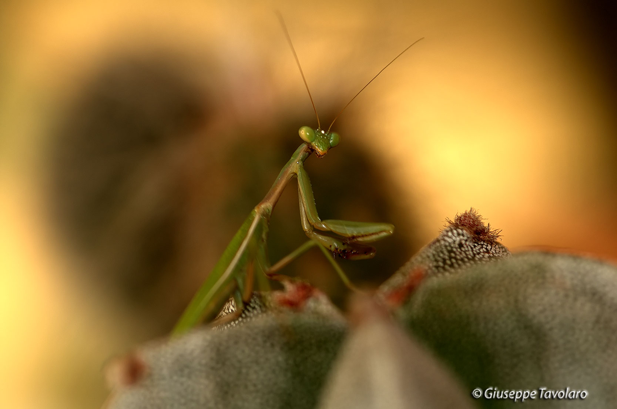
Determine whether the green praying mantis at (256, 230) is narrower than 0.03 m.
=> Yes.
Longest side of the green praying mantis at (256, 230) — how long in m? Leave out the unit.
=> 0.055
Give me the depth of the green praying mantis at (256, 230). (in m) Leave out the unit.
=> 0.074
